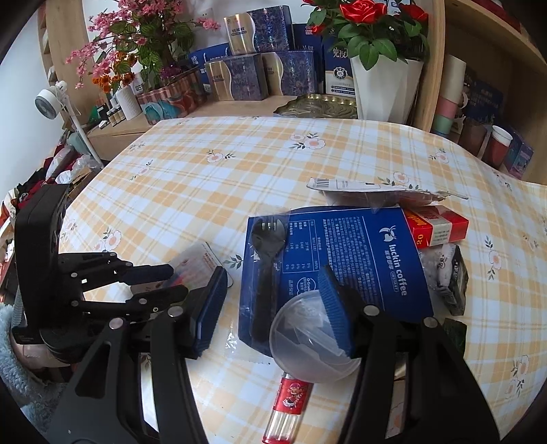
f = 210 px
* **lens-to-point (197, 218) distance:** 10 inches
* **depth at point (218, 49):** 24 inches
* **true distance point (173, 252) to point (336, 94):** 26 inches
